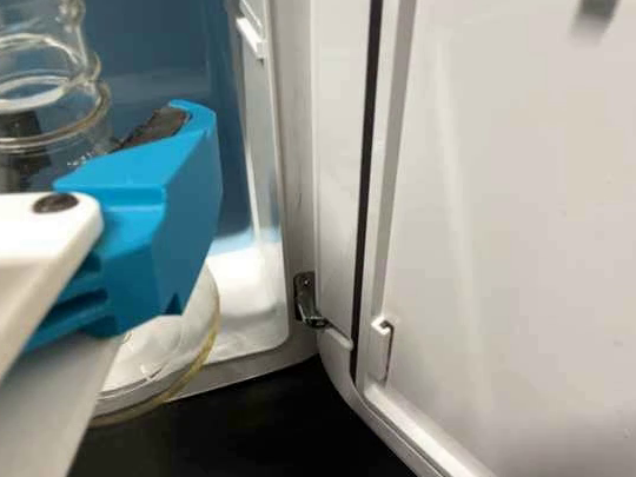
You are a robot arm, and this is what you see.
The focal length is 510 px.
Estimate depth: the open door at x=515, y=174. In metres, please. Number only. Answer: 0.142
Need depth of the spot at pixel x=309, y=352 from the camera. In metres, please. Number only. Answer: 0.298
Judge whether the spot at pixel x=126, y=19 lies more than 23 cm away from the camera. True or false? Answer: True.
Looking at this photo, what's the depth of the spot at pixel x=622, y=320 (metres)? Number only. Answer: 0.137
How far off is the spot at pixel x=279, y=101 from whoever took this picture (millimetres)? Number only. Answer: 192
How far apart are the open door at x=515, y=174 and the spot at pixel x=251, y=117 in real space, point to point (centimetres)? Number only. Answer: 14.2
